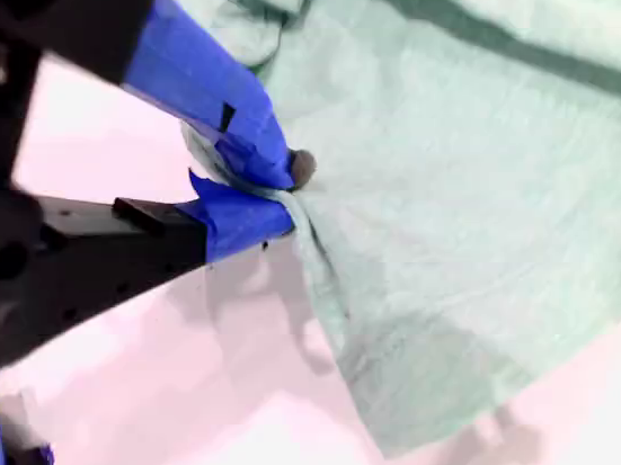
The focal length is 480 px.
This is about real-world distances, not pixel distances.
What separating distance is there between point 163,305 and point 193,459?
0.062m

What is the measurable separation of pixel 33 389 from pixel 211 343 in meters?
0.086

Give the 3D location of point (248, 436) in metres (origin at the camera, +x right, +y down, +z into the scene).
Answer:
(-0.021, 0.078, 0.177)

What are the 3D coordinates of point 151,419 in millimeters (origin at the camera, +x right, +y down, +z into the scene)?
(-59, 77, 194)

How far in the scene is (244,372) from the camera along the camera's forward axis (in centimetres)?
18.0

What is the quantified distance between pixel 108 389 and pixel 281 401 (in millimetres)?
75

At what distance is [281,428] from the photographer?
6.80 inches

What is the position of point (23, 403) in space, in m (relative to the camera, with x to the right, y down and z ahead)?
(-0.118, 0.078, 0.218)

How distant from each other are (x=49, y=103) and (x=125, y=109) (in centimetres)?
4.5

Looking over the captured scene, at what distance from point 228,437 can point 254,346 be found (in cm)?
3.6

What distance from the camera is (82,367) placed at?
209 millimetres

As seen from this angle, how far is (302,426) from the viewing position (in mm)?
170

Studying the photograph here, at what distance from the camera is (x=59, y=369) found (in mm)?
214

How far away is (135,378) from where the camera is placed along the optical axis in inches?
7.82

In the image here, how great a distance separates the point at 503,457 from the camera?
14.4 cm

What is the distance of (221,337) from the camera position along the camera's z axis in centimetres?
18.6

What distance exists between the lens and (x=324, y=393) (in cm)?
16.7

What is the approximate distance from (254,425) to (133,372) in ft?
0.183
